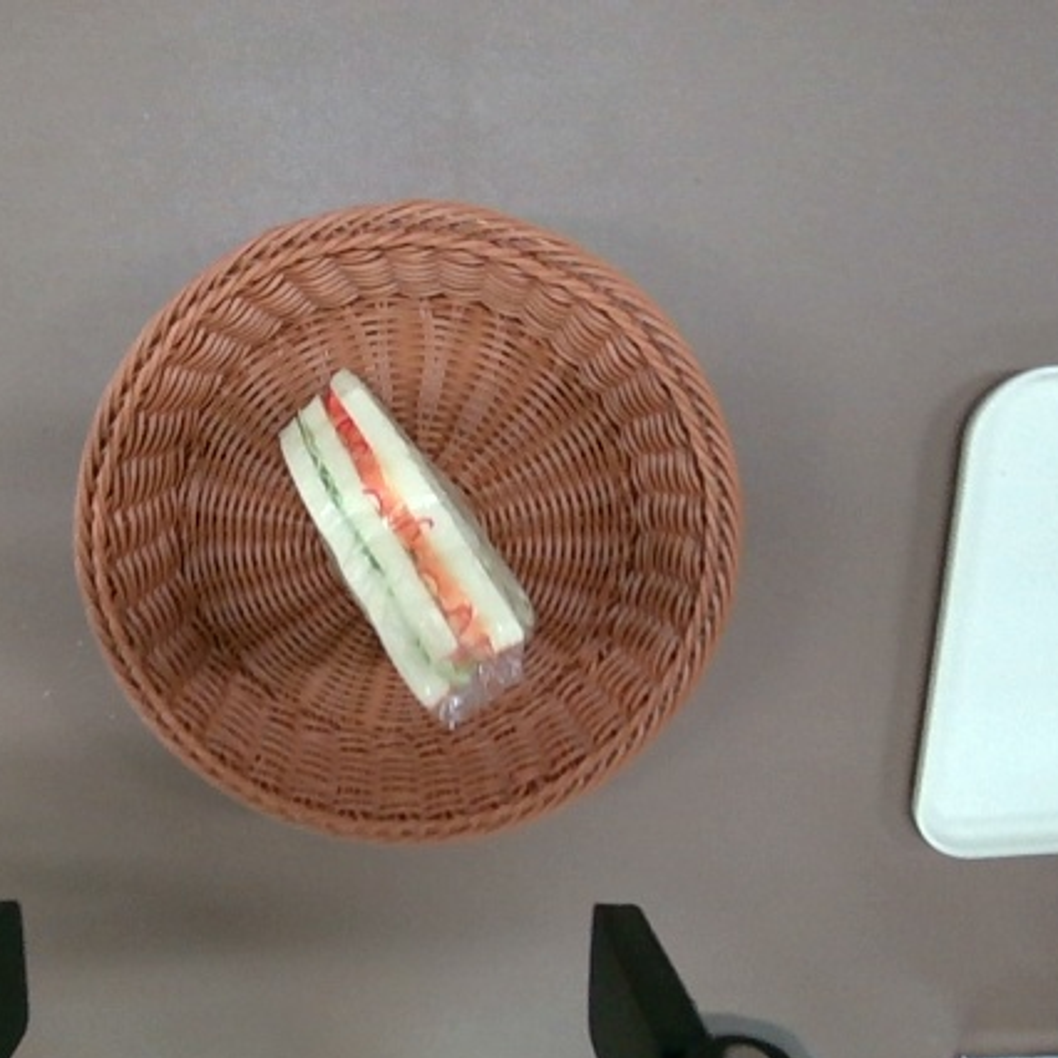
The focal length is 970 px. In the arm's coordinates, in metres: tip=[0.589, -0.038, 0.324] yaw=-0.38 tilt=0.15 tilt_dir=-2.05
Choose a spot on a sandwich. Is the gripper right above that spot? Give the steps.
Sandwich: at (403, 550)
Going straight down, the gripper lands at: (361, 553)
Offset right in the picture ≈ 0.016 m
Offset up in the picture ≈ 0.003 m
Picture right, in the arm's axes = (cos(yaw), sin(yaw)) = (cos(-0.38), sin(-0.38)) = (0.929, -0.371)
Picture up, in the arm's axes = (-sin(yaw), cos(yaw)) = (0.371, 0.929)
Move = offset right × picture right + offset up × picture up = 0.016 × (0.929, -0.371) + 0.003 × (0.371, 0.929) = (0.016, -0.003) m
New position = tip + move = (0.589, -0.038) + (0.016, -0.003) = (0.605, -0.041) m
Distance to move = √(0.016² + (-0.003)²) = 0.016 m
Lined up (within 0.02 m)? 0.016 < 0.02, so yes
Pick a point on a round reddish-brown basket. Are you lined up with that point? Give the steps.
Round reddish-brown basket: at (170, 622)
Going straight down, the gripper lands at: (361, 553)
Offset right in the picture ≈ -0.096 m
Offset up in the picture ≈ -0.050 m
Picture right, in the arm's axes = (cos(yaw), sin(yaw)) = (cos(-0.38), sin(-0.38)) = (0.929, -0.371)
Picture up, in the arm's axes = (-sin(yaw), cos(yaw)) = (0.371, 0.929)
Move = offset right × picture right + offset up × picture up = -0.096 × (0.929, -0.371) + (-0.050) × (0.371, 0.929) = (-0.108, -0.011) m
New position = tip + move = (0.589, -0.038) + (-0.108, -0.011) = (0.481, -0.049) m
Distance to move = √((-0.108)² + (-0.011)²) = 0.109 m
Lined up (within 0.02 m)? 0.109 ≥ 0.02, so no
